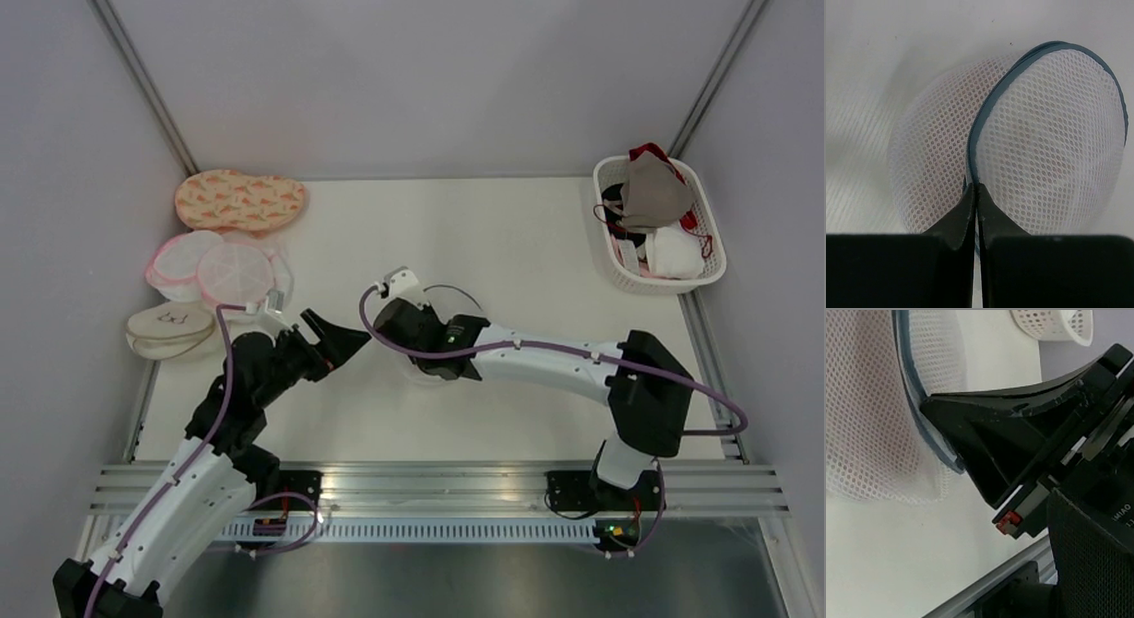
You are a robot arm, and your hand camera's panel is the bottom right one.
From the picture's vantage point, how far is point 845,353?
0.857ft

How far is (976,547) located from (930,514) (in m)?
0.113

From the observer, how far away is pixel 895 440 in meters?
0.282

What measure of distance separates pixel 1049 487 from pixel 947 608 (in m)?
0.318

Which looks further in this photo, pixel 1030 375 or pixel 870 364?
pixel 1030 375

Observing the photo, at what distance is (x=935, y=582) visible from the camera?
1.523 feet

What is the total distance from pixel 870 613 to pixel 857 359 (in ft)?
0.738

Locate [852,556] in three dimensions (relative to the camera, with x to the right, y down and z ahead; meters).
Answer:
(-0.108, 0.078, 0.355)

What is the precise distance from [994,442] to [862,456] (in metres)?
0.091

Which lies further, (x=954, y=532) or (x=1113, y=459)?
(x=954, y=532)

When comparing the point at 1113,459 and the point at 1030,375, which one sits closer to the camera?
the point at 1113,459

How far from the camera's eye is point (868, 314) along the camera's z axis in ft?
0.860

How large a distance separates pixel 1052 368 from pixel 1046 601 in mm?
479

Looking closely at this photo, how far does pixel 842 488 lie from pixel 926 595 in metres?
0.211

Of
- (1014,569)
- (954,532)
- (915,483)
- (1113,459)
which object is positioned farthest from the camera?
(1014,569)

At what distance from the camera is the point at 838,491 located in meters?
0.281

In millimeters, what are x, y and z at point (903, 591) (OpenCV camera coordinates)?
(-75, 123, 414)

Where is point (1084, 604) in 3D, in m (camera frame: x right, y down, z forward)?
(0.027, 0.037, 0.119)

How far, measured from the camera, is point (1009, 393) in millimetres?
243

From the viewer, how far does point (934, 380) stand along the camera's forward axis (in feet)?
0.950

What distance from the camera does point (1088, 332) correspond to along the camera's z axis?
2.659ft

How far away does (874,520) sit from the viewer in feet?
1.250

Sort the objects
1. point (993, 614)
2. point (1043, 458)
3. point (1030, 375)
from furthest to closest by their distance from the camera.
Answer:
point (1030, 375), point (993, 614), point (1043, 458)
